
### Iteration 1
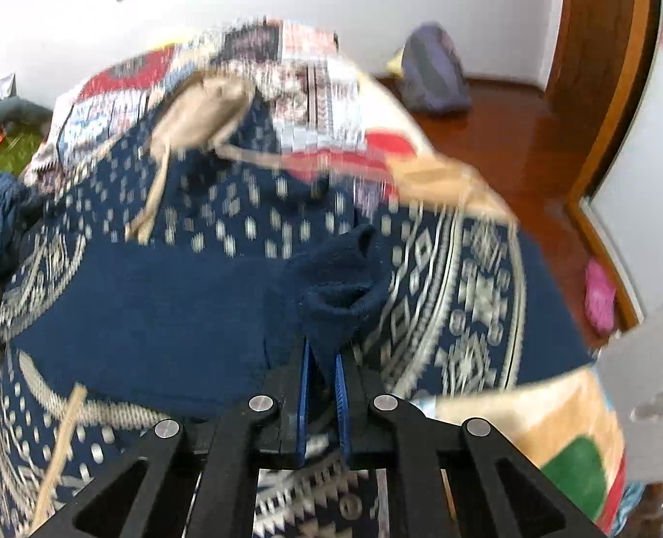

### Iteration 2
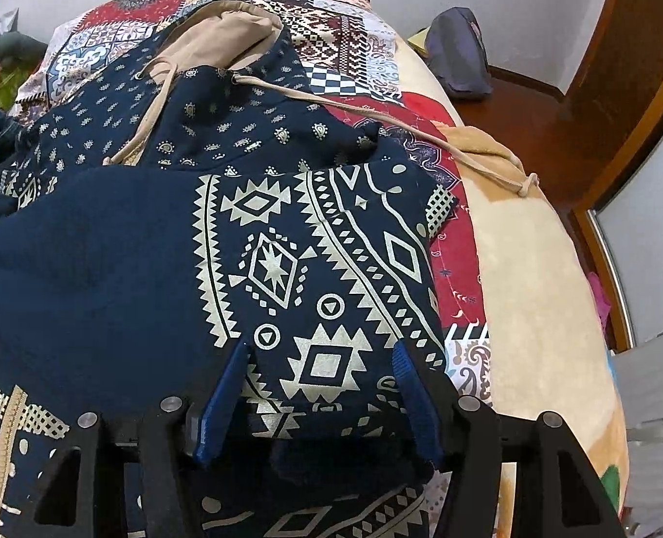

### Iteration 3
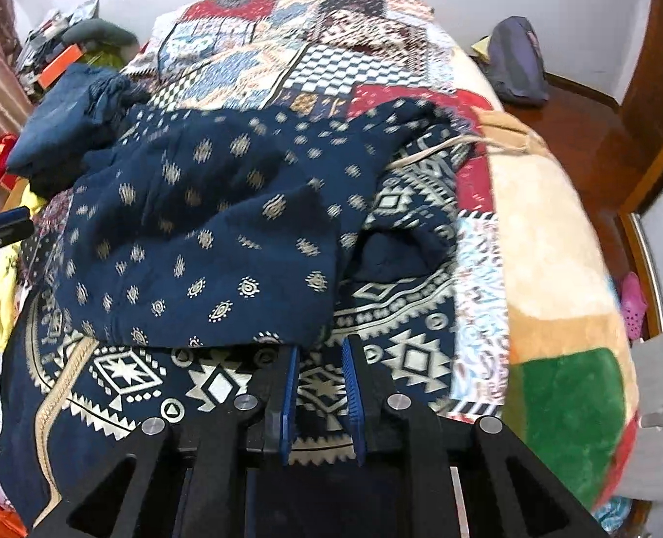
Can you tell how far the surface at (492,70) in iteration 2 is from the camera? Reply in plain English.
The surface at (492,70) in iteration 2 sits about 124.6 cm away.
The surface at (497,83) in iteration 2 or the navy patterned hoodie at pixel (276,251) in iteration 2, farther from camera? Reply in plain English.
Farther: the surface at (497,83) in iteration 2
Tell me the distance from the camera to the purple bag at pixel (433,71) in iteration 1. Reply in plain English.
That's 108.3 cm.
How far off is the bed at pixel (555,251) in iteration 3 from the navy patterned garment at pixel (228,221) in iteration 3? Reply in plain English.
About 25.2 cm apart.
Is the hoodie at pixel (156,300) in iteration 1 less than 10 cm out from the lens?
no
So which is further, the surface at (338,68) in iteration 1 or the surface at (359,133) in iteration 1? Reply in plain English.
The surface at (338,68) in iteration 1 is further away.
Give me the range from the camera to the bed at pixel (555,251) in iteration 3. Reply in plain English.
Estimated at 20.5 cm.
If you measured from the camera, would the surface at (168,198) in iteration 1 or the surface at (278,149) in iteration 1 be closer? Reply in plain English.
The surface at (168,198) in iteration 1 is the nearer one.
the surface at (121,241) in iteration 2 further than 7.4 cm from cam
yes
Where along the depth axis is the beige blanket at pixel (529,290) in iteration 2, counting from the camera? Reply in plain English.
Estimated at 16.0 cm.
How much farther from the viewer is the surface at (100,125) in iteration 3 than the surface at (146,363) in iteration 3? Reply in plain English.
It's 18.2 cm farther away.
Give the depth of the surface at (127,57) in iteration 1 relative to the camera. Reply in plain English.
About 95.2 cm.
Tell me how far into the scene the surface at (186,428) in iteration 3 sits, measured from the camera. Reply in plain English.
Close to 6.6 cm.
